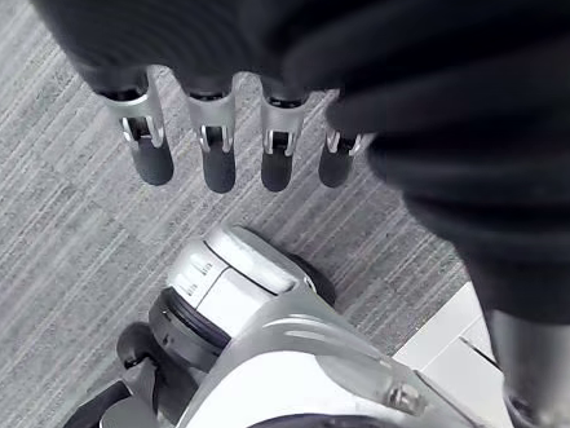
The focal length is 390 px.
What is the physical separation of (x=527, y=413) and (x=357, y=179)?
1.650 feet

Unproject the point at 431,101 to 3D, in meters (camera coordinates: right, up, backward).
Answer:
(0.023, 0.017, -0.060)

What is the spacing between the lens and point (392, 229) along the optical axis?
1.951 ft

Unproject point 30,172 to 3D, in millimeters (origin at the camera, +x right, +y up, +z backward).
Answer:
(-361, 59, -592)

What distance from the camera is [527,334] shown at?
0.252 ft

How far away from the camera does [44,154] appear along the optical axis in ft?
1.93

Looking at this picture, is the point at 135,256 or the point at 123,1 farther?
the point at 135,256

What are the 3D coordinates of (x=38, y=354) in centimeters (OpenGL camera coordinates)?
(-37.9, -21.8, -63.4)

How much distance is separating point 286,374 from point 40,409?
27.66 inches

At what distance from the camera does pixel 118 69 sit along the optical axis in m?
0.10

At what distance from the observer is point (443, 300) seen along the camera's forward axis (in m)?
0.61

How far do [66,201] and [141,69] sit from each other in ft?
1.84

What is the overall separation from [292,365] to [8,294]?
2.132ft

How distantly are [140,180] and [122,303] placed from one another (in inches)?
7.47

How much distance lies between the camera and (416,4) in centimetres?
5.3

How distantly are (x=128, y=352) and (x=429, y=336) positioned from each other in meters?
0.44

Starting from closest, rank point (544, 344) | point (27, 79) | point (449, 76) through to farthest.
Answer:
point (449, 76) < point (544, 344) < point (27, 79)

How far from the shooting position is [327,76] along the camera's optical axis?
70 millimetres

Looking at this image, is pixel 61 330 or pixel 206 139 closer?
pixel 206 139

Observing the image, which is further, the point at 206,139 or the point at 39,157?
the point at 39,157

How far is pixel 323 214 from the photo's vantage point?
1.944 feet

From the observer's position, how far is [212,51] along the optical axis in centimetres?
8.1

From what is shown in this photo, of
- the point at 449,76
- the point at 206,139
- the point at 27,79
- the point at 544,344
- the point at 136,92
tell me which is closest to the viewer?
the point at 449,76
